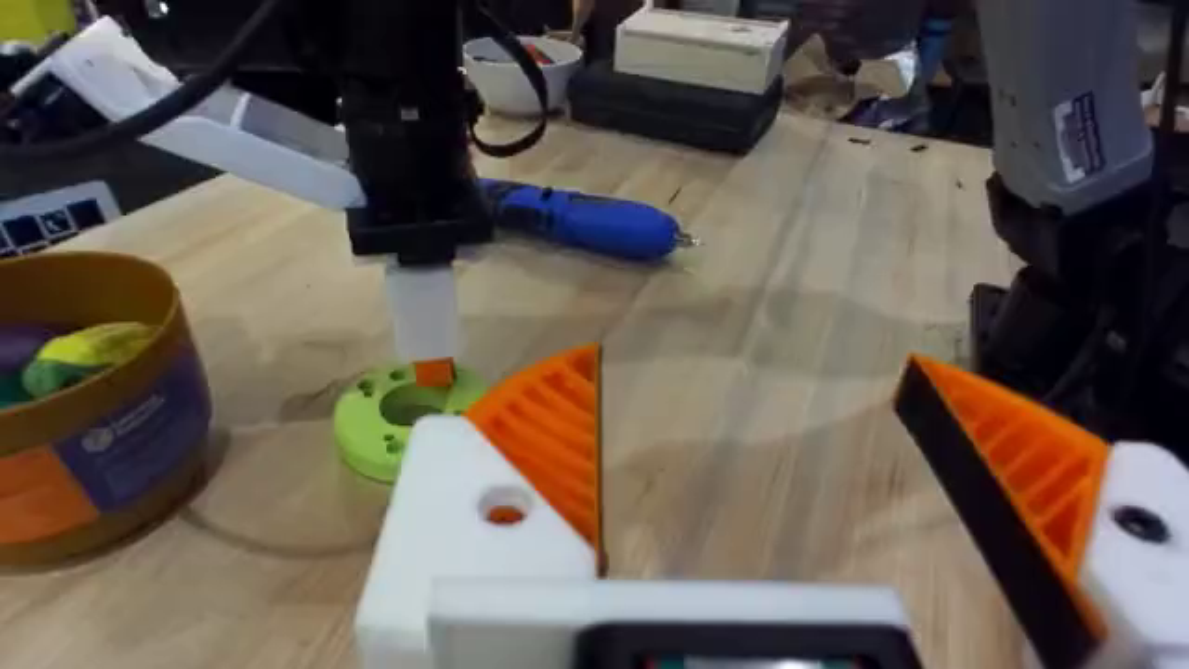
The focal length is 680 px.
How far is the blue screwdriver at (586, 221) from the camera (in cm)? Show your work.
Real span ~ 4.5 cm
Endpoints: (582, 248), (591, 195)
Apparent span = sqrt((591 - 582)**2 + (248 - 195)**2) = 54 px
Depth = focal length * real span / apparent span = 680 * 4.5 / 54 = 56.7 cm
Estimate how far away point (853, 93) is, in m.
1.40
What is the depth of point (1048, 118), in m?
0.33
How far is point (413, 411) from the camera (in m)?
0.40
